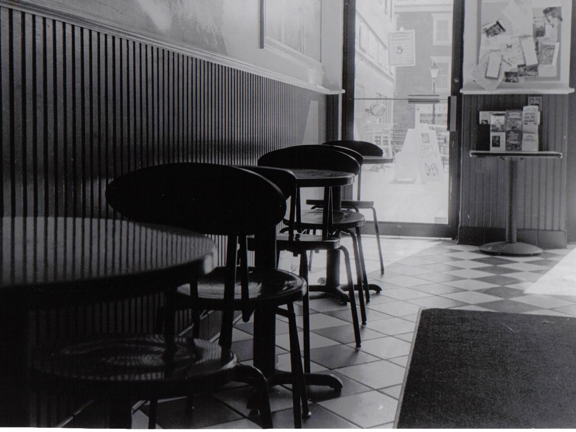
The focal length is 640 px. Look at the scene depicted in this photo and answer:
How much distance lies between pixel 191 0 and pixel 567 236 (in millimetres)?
4197

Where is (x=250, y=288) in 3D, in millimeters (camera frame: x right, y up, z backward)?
(-105, -205, -1802)

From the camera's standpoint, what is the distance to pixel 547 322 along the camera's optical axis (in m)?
3.16

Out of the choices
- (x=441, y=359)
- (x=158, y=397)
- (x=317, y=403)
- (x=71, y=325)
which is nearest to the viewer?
(x=158, y=397)

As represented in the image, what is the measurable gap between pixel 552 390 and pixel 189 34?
1959mm

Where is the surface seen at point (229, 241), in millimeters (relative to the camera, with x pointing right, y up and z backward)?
(-130, -57, -1421)

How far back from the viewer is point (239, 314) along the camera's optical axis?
10.8 ft

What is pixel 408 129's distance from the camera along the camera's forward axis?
593 cm

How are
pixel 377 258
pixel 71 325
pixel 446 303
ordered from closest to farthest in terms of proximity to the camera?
1. pixel 71 325
2. pixel 446 303
3. pixel 377 258

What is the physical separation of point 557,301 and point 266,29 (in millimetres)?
2287

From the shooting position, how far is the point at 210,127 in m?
2.85

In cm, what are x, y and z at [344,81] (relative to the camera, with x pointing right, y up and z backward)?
(53, 127, -601)

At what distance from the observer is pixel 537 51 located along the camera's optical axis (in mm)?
5375

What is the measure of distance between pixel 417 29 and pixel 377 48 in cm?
40

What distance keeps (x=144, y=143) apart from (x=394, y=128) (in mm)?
4070

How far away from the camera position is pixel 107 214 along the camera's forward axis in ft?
6.56

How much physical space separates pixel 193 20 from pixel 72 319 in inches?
56.8

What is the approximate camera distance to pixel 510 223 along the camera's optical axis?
5.24 meters

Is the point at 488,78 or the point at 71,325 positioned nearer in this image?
the point at 71,325

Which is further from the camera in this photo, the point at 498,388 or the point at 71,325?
the point at 498,388

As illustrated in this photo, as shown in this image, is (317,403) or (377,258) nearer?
(317,403)

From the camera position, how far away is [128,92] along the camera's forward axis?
2.09 meters

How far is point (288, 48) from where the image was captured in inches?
169
